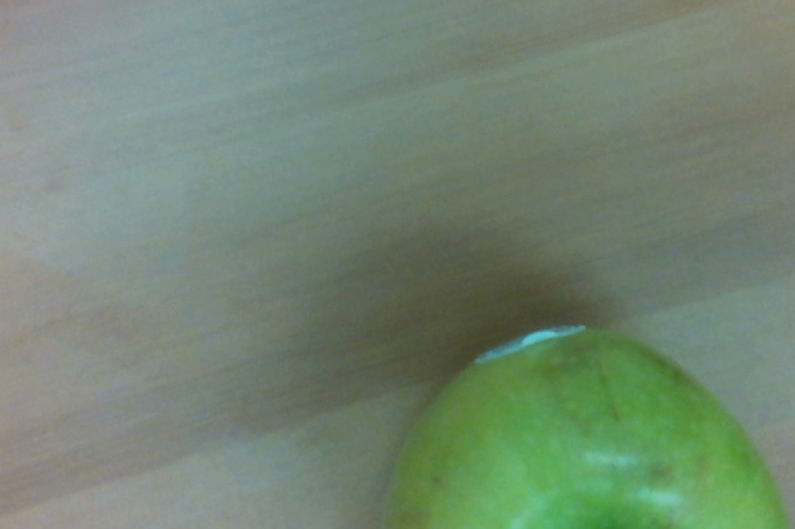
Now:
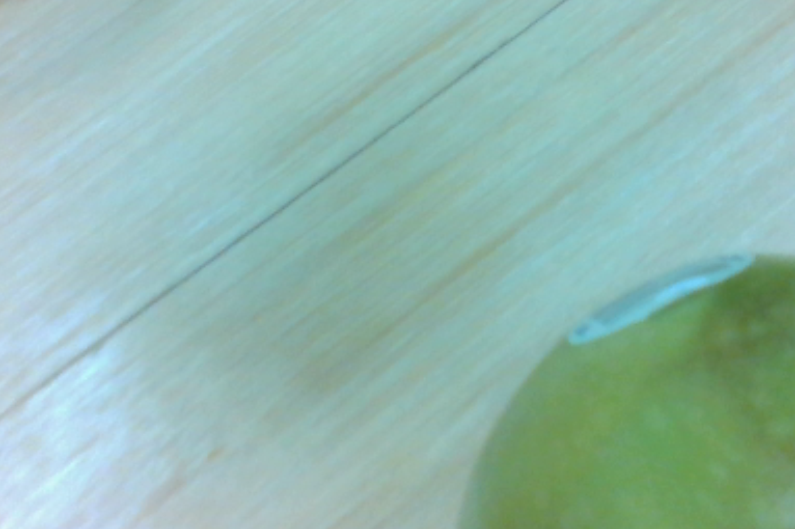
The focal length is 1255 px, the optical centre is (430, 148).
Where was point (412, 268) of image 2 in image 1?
out of view
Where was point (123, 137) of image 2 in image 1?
out of view
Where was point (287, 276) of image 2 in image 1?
out of view
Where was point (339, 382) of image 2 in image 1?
out of view
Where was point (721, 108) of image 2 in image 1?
out of view
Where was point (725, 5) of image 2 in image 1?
out of view
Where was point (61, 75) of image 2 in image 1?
out of view
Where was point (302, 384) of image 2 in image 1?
out of view
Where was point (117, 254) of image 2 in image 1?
out of view
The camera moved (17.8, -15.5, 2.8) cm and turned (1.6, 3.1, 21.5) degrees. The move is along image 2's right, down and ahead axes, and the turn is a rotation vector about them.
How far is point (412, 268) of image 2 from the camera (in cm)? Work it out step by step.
In image 1: out of view, so can't triangulate
Estimated depth ≈ 25.4 cm
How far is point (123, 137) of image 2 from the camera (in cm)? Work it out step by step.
In image 1: out of view, so can't triangulate
Estimated depth ≈ 24.8 cm
